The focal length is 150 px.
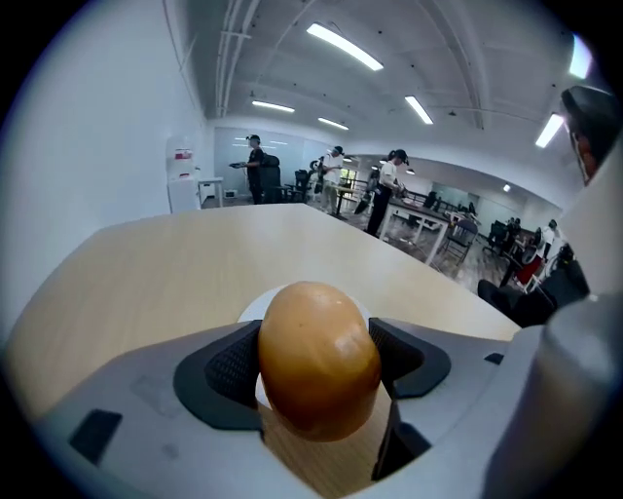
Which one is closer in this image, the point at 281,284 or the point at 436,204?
the point at 281,284

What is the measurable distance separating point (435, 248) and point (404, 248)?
2.532 ft

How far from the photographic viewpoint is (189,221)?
393mm

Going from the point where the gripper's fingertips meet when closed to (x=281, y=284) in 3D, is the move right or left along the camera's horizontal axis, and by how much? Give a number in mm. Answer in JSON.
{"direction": "left", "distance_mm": 54}

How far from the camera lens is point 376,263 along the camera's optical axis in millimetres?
296

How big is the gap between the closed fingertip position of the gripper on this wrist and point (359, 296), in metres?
0.114

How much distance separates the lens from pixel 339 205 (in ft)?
10.224

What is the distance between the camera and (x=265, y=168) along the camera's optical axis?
180.2 cm

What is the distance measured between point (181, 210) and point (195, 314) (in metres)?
1.687

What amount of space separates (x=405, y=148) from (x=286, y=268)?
5210 mm

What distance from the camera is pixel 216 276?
8.06 inches

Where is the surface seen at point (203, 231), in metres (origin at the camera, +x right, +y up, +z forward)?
(-0.296, 0.047, 0.344)

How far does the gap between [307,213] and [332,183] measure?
279.1 centimetres

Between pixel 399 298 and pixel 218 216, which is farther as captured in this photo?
pixel 218 216

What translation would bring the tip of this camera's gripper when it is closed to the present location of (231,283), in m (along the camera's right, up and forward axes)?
(-0.128, 0.003, 0.087)

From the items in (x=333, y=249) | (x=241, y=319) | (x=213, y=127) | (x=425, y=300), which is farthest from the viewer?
(x=213, y=127)

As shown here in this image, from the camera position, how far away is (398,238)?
101.45 inches

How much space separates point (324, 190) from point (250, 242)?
315.5cm

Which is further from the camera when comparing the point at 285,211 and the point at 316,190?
the point at 316,190

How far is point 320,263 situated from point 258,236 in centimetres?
18.0

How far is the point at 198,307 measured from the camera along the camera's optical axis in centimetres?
14.7

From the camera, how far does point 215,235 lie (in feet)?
1.080

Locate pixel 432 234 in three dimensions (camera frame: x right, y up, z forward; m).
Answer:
(3.235, 0.388, 3.324)

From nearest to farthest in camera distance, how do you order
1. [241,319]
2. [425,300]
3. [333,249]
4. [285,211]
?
1. [241,319]
2. [425,300]
3. [333,249]
4. [285,211]

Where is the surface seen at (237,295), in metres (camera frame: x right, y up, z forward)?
(-0.101, -0.062, 0.177)

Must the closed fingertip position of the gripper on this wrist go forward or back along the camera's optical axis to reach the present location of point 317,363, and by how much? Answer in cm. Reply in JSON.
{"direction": "back", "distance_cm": 3.9}

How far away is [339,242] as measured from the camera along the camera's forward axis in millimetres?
375
